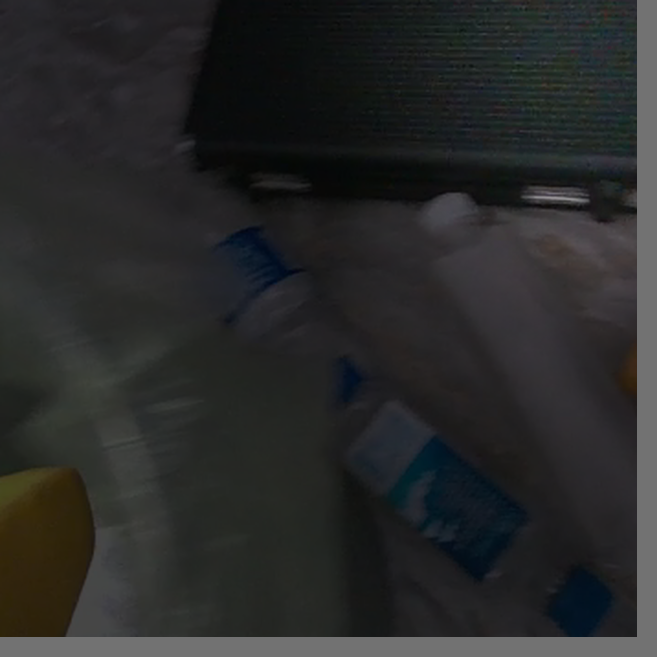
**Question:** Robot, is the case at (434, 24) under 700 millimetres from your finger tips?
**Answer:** yep

